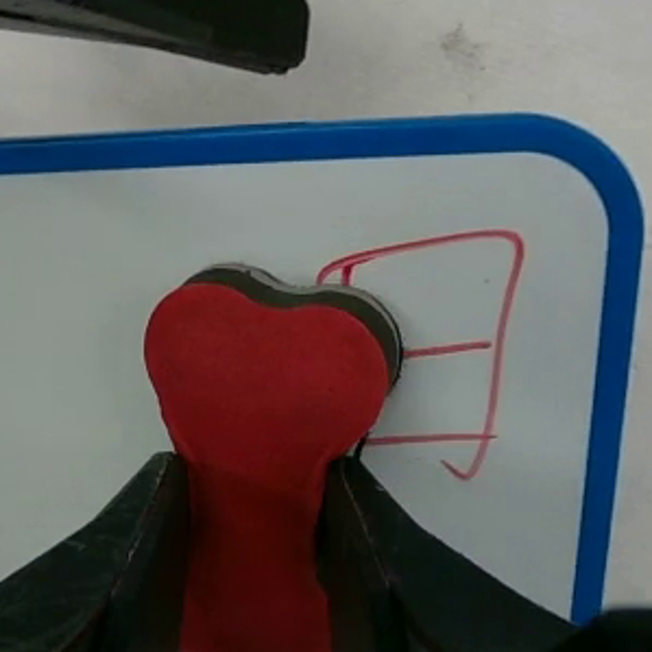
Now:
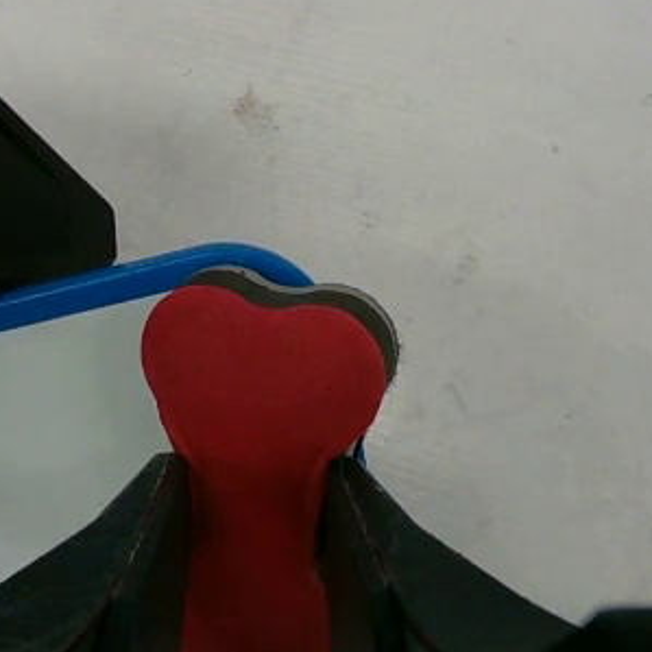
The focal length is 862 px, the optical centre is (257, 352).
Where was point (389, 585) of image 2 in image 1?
on the gripper
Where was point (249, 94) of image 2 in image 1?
[459, 31]
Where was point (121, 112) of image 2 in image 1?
[327, 29]
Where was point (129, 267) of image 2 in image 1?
moved
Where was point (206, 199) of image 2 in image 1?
hidden
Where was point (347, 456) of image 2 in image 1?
on the gripper
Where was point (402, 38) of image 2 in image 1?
out of view
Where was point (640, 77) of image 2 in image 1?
out of view
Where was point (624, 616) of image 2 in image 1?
on the gripper
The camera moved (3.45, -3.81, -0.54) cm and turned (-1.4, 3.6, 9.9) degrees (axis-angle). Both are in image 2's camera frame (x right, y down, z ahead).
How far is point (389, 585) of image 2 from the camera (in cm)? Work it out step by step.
In image 1: it moves with the camera, so can't triangulate
Estimated depth ≈ 8.7 cm
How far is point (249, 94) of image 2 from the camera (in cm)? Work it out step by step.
In image 1: (459, 31)
Lens distortion: small
With the camera's turn undone = (459, 31) rotated by (1.4, -3.6, -9.9) degrees = (345, -15)
Parallax in y = -15 - 94 = -109 px
Pixels from centre = -15 - 352 = -367 px
Depth = (focal length × move down - pixels from centre × move ahead) / parallax = (862 × (-3.81) - (-367) × (-0.54)) / (-109) = (-3284.22 - 198.18) / (-109) = -3482.4 / (-109) = 31.9 cm
